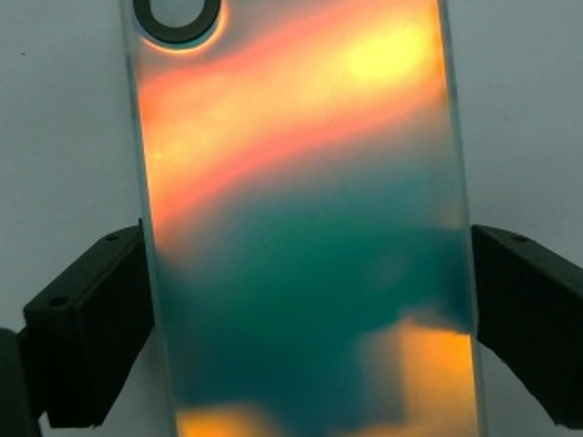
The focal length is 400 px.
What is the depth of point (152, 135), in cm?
8.4
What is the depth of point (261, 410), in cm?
8.9
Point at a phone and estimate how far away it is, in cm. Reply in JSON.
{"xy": [305, 226], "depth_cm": 8.4}
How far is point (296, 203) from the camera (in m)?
0.083
